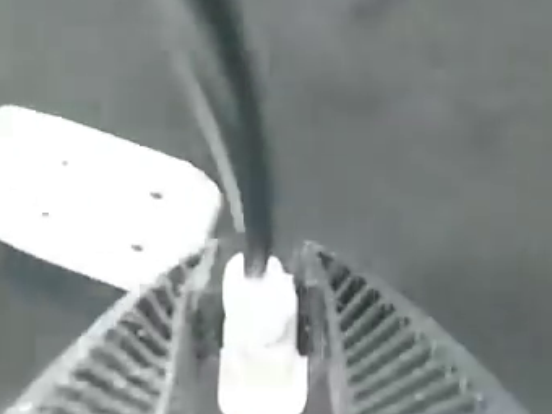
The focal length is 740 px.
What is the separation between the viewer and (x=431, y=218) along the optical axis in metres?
0.179

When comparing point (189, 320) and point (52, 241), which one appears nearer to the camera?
point (189, 320)

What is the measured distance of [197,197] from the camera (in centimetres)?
16.5

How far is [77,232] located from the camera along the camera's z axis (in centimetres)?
16.4

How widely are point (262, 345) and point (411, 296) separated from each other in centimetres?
6.4

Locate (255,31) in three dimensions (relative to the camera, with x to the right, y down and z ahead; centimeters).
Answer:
(-0.5, -4.5, 18.7)

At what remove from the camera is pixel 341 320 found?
111 mm

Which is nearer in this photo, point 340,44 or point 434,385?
point 434,385

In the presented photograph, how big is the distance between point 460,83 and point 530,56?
0.019 metres

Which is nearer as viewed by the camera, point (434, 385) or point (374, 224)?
point (434, 385)

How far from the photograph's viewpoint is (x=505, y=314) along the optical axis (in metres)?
0.175

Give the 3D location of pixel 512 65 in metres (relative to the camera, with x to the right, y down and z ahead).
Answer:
(0.060, -0.036, 0.183)

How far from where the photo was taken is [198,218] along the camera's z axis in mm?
165

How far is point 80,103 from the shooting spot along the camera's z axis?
18.6cm

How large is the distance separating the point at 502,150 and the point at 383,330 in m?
0.090

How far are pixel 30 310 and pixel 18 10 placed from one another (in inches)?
2.97

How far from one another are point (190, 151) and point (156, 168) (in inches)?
0.76

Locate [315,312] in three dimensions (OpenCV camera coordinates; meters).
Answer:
(0.006, 0.017, 0.119)

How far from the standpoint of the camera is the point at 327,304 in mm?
114

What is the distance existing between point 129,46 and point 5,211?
0.052m

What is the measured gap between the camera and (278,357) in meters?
0.124
